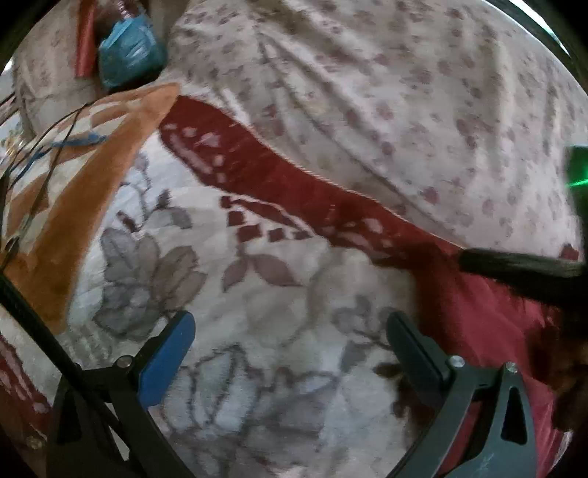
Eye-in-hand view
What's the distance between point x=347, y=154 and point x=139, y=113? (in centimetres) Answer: 30.2 centimetres.
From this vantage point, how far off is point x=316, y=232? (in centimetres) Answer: 26.4 centimetres.
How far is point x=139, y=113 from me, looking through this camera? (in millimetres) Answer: 208 millimetres.
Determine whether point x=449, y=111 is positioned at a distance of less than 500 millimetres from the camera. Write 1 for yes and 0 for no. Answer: 1
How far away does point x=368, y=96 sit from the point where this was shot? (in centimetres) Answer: 27.7 centimetres.
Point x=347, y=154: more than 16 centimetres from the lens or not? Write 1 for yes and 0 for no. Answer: 1
